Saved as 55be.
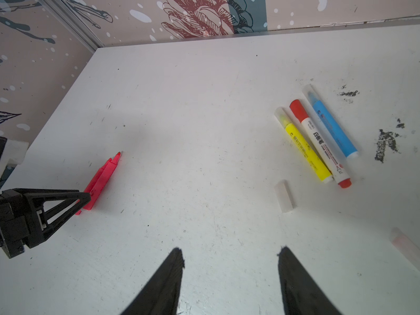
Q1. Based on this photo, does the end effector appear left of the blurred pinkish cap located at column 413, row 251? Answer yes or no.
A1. Yes.

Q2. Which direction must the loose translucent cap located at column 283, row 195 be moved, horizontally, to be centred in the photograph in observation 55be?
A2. left

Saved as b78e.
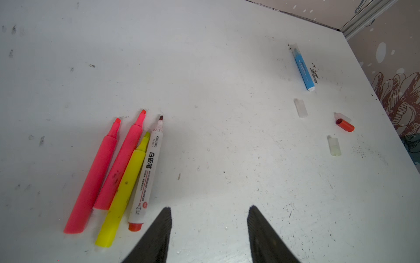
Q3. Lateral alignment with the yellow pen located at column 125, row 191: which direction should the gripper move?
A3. left

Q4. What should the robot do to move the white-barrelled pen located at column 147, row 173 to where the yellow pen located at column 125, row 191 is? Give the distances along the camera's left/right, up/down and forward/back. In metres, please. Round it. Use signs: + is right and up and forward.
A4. -0.02, -0.02, -0.01

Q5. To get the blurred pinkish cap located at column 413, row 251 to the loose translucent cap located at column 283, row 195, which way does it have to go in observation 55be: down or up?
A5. up

